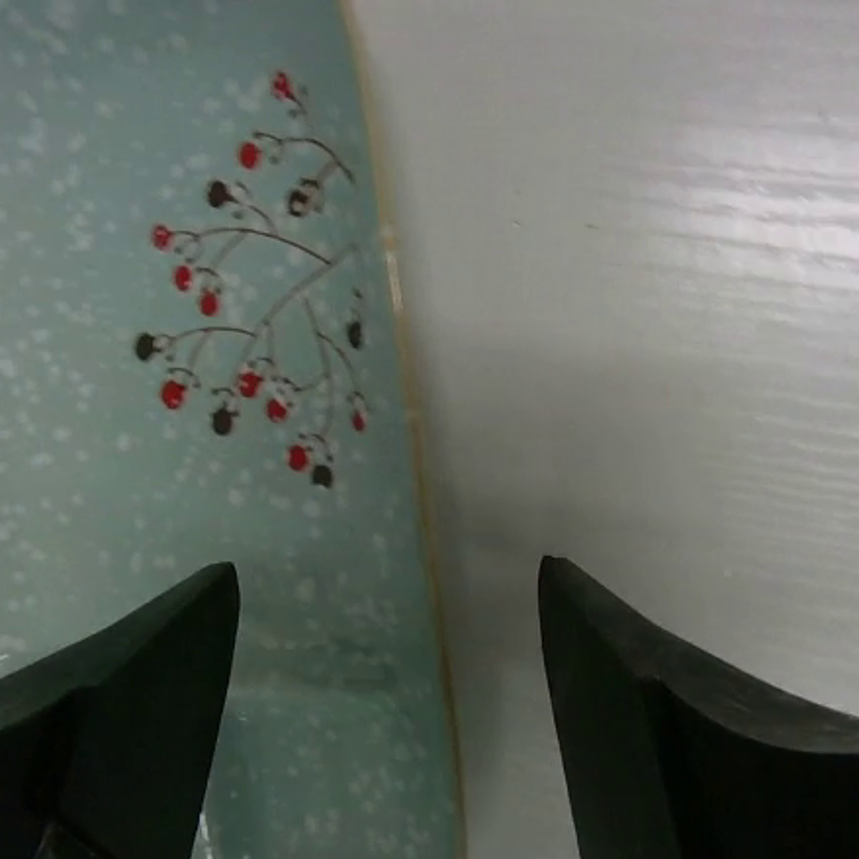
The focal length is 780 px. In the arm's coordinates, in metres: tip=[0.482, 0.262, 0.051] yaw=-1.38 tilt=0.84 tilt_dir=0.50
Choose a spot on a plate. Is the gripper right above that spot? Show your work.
Plate: pixel (104, 245)
Going straight down, the gripper lands at: (408, 563)
Offset right in the image ≈ -0.064 m
Offset up in the image ≈ 0.067 m
Image right, in the arm's axes = (cos(yaw), sin(yaw)) = (cos(-1.38), sin(-1.38)) = (0.190, -0.982)
Image up, in the arm's axes = (-sin(yaw), cos(yaw)) = (0.982, 0.190)
Move = offset right · image right + offset up · image up = -0.064 · (0.190, -0.982) + 0.067 · (0.982, 0.190) = (0.054, 0.076) m
New position = tip + move = (0.482, 0.262) + (0.054, 0.076) = (0.536, 0.338) m
Length of the move = √(0.054² + 0.076²) = 0.093 m
Lined up (within 0.02 m)? 0.093 ≥ 0.02, so no
